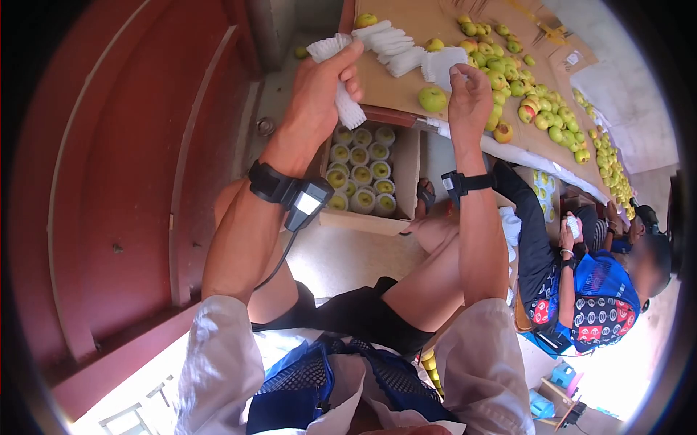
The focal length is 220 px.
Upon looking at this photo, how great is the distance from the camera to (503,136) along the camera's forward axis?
426mm

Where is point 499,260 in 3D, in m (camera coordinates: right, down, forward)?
(0.232, 0.054, 0.276)

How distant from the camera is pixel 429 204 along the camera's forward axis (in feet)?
2.651

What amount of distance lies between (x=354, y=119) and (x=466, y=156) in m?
0.171

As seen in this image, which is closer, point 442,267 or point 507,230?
point 442,267

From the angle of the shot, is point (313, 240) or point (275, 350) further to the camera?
point (313, 240)

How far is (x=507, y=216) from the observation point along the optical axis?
664 mm

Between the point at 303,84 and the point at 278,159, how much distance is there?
3.43 inches

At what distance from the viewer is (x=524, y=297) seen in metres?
0.601

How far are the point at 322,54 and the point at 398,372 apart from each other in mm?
432

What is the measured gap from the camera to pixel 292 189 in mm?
245

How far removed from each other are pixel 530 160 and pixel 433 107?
1.258ft

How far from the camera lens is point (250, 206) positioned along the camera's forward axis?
0.235 meters

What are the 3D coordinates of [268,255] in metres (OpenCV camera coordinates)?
(-0.102, 0.039, 0.278)

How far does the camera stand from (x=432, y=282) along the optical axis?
398 mm

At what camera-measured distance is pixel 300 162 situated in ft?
0.785

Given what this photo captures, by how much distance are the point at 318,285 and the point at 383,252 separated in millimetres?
274

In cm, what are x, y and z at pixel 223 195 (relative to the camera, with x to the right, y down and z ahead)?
(-18.1, -4.4, 29.2)

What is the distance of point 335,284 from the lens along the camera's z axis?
31.53 inches

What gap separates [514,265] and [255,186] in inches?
33.78
